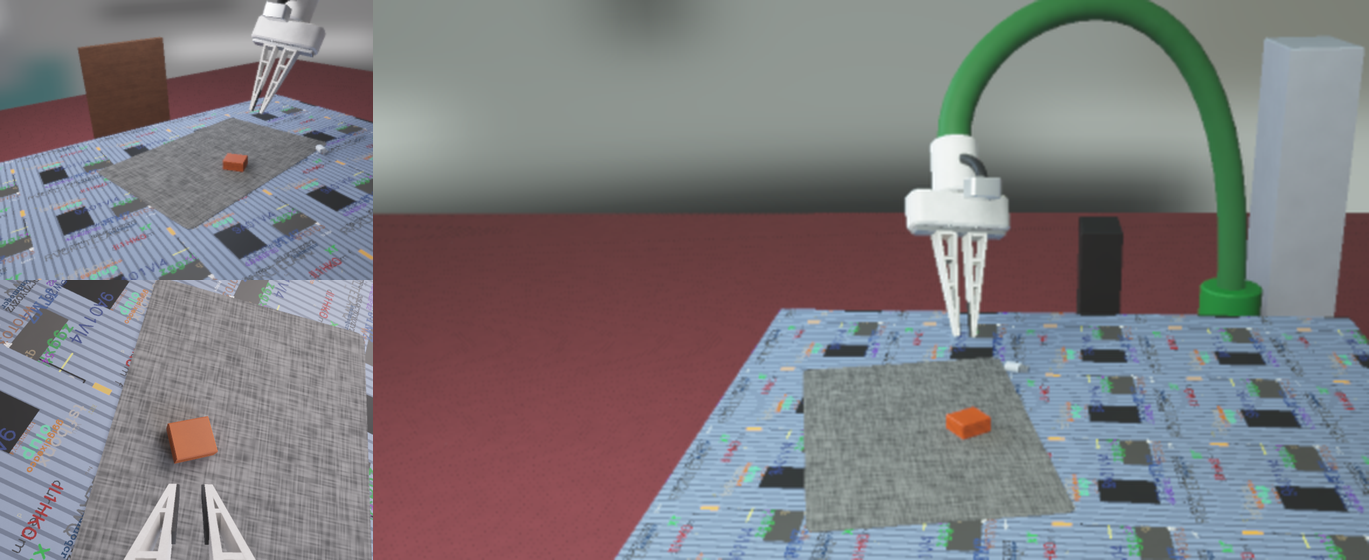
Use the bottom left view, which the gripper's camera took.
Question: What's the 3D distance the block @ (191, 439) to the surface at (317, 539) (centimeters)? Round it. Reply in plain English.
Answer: Around 15 cm.

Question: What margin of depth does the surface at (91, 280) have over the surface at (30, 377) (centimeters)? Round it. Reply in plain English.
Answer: It's 5 cm deeper.

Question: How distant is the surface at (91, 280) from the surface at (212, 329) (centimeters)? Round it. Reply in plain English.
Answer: The distance is about 15 cm.

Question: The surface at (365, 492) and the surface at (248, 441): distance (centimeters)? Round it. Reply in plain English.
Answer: 13 cm or so.

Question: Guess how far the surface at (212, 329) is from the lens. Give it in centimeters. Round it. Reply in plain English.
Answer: The camera is 31 cm from the surface at (212, 329).

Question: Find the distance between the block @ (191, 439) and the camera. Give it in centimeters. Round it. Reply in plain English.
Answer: Looks like 24 cm.

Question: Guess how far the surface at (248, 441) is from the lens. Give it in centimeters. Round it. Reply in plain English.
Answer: It's roughly 27 cm from the lens.

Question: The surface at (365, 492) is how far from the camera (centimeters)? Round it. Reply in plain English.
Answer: It's roughly 27 cm from the lens.

